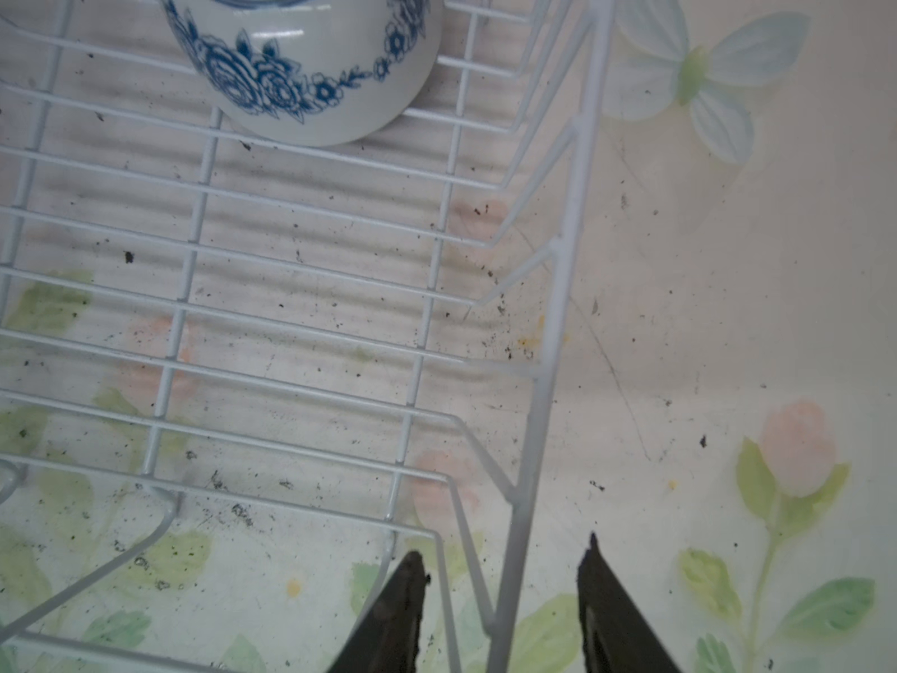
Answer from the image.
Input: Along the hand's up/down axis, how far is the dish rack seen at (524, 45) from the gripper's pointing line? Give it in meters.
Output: 0.136 meters up
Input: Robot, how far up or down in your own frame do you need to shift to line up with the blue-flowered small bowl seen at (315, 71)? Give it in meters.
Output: 0.114 meters up
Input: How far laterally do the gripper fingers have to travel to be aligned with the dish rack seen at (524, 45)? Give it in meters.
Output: 0.016 meters to the right
